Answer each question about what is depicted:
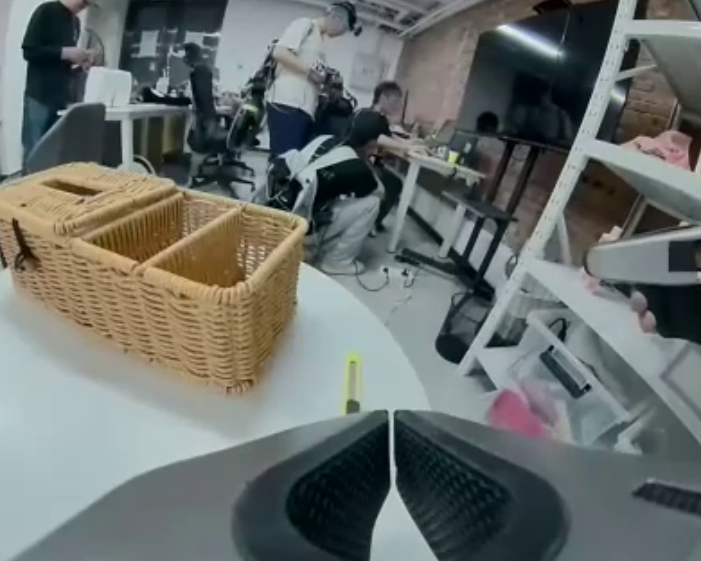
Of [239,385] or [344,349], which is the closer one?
[239,385]

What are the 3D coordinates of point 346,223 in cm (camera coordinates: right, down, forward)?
(-2.9, -31.7, 150.9)

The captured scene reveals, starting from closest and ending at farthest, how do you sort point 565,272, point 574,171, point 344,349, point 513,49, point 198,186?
point 344,349
point 574,171
point 565,272
point 513,49
point 198,186

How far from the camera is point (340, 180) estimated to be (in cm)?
131.6

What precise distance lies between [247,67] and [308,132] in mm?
3419

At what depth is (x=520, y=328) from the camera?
114.8cm

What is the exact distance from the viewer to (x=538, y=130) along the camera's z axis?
961 mm

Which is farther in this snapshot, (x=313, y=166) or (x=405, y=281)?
(x=405, y=281)

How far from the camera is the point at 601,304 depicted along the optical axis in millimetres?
608

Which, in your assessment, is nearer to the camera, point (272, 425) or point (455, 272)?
point (272, 425)

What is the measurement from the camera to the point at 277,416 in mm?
178

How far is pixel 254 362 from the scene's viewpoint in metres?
0.18

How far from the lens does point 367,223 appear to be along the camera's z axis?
1.55 meters

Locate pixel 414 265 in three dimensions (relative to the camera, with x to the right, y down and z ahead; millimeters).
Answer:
(469, -114, 1960)

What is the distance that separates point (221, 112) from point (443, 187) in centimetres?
299.1

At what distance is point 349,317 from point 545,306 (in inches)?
44.68

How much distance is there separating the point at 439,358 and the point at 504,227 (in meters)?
0.82

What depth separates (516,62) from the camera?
3.416ft

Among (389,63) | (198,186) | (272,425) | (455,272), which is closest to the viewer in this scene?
(272,425)

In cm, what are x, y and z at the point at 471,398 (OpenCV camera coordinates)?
(50.5, 50.8, 102.3)

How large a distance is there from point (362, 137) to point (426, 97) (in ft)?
7.62

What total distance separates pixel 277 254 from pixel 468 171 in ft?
6.46

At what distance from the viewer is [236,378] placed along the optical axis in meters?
0.17
